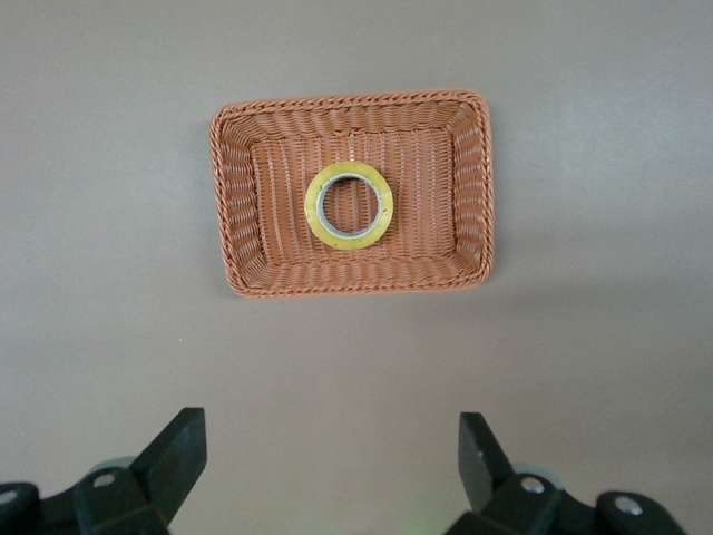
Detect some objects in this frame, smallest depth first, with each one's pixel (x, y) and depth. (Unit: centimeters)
- yellow tape roll: [313, 201], 54.6 cm
- brown wicker basket: [432, 148], 58.0 cm

